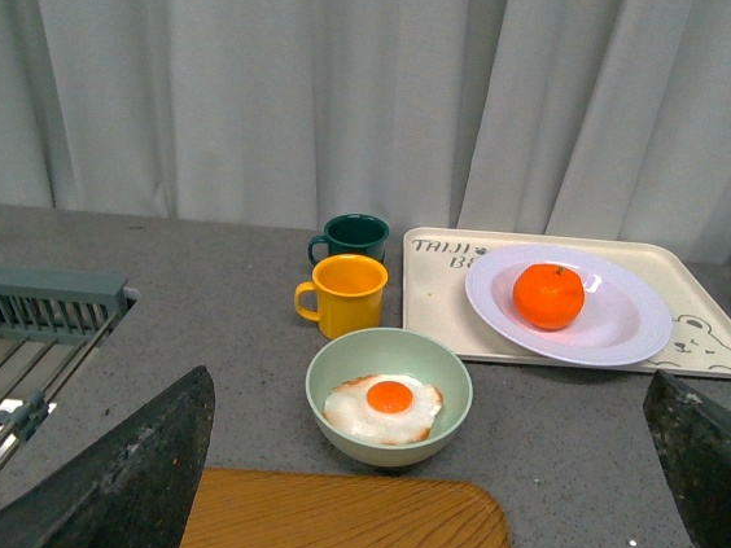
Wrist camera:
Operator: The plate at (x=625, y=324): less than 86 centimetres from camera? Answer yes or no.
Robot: Yes.
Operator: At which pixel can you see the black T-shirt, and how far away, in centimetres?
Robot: The camera can't see the black T-shirt from here.
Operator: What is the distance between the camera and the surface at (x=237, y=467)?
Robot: Its depth is about 40.2 centimetres.
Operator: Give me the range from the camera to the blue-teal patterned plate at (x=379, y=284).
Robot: I can't find the blue-teal patterned plate in this picture.
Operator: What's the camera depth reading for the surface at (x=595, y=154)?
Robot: Depth: 64.9 centimetres.
